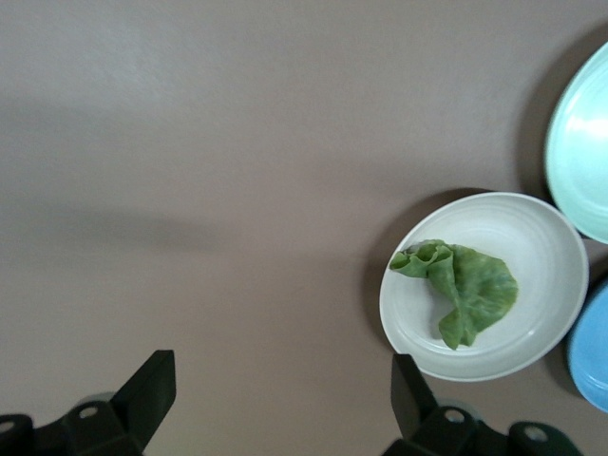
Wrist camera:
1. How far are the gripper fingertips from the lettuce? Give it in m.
approx 0.247 m
